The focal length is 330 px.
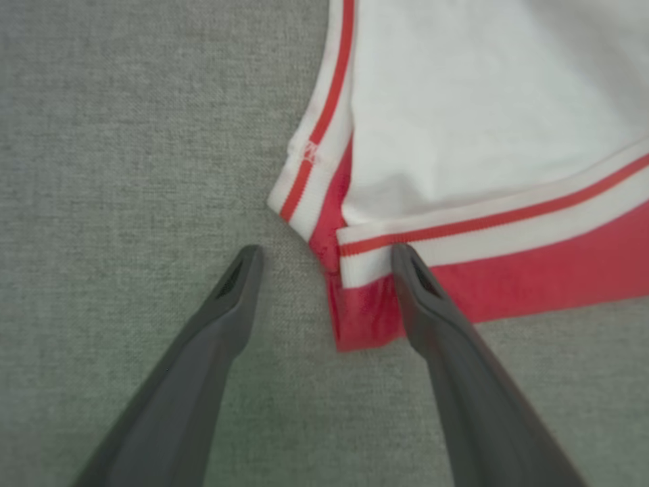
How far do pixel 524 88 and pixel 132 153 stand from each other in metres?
0.13

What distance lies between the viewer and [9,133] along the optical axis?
0.09 m

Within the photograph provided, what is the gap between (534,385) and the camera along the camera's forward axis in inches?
4.10

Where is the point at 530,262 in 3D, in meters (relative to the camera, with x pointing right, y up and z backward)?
(0.066, -0.006, -0.107)

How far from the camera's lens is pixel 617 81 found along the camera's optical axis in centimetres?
11.1

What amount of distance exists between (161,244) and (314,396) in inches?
2.50

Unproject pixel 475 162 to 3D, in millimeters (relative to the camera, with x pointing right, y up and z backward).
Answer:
(48, 26, -105)

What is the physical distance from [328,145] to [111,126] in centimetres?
6.6

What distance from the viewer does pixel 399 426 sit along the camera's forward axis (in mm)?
101

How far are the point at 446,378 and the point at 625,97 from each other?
12.0 cm

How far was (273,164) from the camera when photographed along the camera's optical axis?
99 mm

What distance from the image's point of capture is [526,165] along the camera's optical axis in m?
0.11

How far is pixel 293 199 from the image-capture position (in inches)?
3.79

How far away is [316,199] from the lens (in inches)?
3.82

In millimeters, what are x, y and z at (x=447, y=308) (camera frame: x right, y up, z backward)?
(29, -15, -79)

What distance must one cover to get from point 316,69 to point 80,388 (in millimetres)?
119

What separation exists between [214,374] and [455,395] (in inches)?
1.94

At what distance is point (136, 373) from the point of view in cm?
9.5
